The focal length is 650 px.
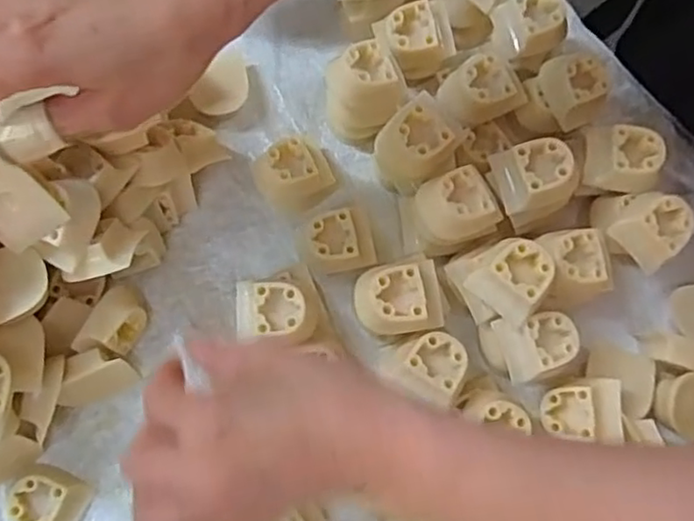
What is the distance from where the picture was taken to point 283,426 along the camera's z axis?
0.812ft

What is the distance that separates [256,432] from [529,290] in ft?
0.591

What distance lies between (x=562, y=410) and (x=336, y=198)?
0.188 metres

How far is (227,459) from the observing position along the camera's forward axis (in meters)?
0.242

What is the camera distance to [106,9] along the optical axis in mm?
244

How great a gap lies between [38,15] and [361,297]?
0.204 metres

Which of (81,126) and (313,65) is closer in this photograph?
(81,126)

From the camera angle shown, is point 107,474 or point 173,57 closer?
point 173,57

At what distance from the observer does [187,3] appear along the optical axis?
251 millimetres

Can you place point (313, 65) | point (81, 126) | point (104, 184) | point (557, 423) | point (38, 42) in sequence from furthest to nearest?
point (313, 65) > point (557, 423) > point (104, 184) > point (81, 126) > point (38, 42)

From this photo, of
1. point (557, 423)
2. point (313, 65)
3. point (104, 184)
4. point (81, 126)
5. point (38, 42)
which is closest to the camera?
point (38, 42)

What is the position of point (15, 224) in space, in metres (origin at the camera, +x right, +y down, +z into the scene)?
(-0.166, -0.018, 0.310)

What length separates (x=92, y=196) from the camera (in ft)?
1.068

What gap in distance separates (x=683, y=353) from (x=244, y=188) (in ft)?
0.926

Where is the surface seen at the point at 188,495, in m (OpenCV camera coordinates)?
(-0.065, 0.095, 0.255)

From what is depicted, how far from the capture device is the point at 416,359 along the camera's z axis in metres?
0.353

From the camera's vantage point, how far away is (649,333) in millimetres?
413

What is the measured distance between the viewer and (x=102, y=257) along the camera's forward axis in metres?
0.323

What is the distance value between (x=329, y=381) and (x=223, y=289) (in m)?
0.156

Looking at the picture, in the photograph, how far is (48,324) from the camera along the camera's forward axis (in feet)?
1.178

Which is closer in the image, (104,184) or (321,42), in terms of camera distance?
(104,184)

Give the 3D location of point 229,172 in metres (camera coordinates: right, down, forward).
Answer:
(-0.078, -0.057, 0.421)

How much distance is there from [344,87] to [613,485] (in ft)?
0.839
